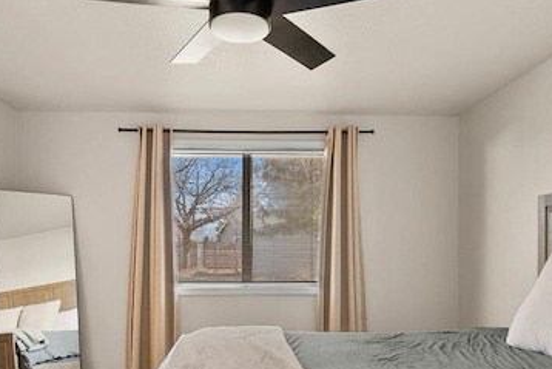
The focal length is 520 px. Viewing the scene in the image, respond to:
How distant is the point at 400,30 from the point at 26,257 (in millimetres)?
3201

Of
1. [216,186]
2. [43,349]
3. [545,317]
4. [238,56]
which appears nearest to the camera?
[545,317]

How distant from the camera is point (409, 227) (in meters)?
4.66

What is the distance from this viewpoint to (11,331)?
3876mm

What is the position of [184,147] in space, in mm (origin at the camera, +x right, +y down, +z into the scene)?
(-811, -313, 4612)

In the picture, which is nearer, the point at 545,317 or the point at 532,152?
the point at 545,317

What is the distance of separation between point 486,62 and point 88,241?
3.37 metres

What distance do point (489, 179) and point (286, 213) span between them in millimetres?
1693

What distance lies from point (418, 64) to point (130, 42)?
1.80 metres

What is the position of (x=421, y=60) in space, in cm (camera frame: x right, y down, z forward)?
(92, -76, 341)

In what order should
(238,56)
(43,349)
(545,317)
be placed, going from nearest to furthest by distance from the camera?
1. (545,317)
2. (238,56)
3. (43,349)

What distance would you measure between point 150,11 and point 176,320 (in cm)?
262

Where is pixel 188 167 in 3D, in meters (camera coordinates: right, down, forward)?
(-0.78, -0.14, 4.68)

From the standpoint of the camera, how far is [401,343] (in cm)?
257

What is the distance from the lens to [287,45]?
7.70 ft

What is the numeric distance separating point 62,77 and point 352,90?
6.85ft

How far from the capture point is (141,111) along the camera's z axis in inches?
180

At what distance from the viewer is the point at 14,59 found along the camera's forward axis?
3310 mm

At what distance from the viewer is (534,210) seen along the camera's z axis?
346 centimetres

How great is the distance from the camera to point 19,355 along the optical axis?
386 centimetres

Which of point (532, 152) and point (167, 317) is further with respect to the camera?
point (167, 317)

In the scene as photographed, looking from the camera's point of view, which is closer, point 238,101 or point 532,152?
point 532,152

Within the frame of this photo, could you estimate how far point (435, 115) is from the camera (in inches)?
187
